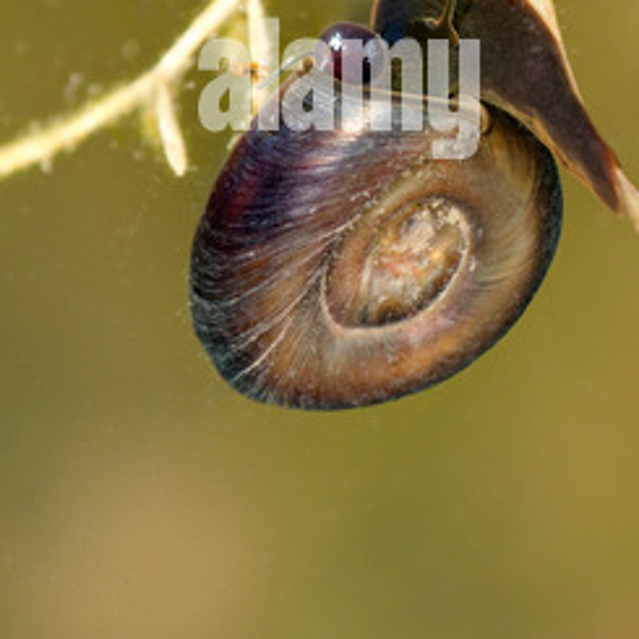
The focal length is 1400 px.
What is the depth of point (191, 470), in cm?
8.8
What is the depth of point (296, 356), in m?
0.081
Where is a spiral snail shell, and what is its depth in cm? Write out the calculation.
Location: (395, 212)
Edges: (243, 389), (551, 35)
Size in pixels = sqrt((551 - 243)^2 + (389 - 35)^2) = 469 px
True size ≈ 2.7 cm
Distance from the camera = focal length * true size / size in pixels = 1400 * 2.7 / 469 = 8.1 cm
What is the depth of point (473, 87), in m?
0.081
